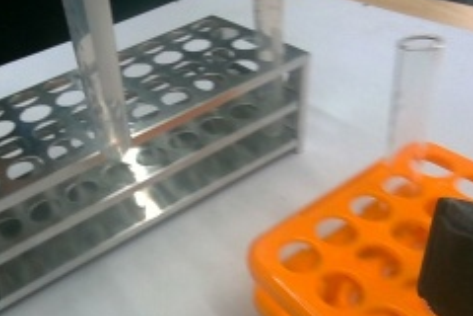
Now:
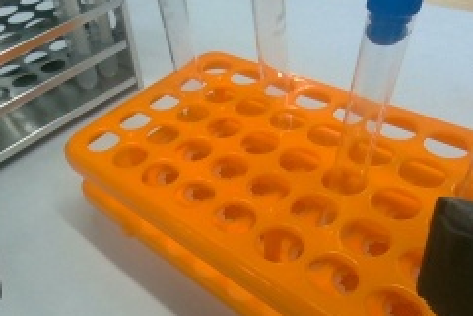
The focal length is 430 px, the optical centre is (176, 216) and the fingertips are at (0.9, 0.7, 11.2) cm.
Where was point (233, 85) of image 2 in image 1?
[454, 193]
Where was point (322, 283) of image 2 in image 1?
out of view
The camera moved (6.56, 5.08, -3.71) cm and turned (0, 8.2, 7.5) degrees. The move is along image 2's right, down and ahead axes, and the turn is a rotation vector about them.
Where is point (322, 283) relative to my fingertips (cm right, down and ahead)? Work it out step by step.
Same point in image 1: out of view, so can't triangulate
Depth by eye ≈ 14.9 cm
Right of the camera = (x − centre x) × depth / focal length = (322 − 176) × 14.9 / 430 = 5.1 cm
Down from the camera = (y − centre y) × depth / focal length = (283 − 216) × 14.9 / 430 = 2.3 cm
Offset = (right, down, depth) − fingertips = (5.1, 2.3, 14.9) − (0.9, 0.7, 11.2) = (4.2, 1.6, 3.7) cm
Would closing now pinch that exact spot? no
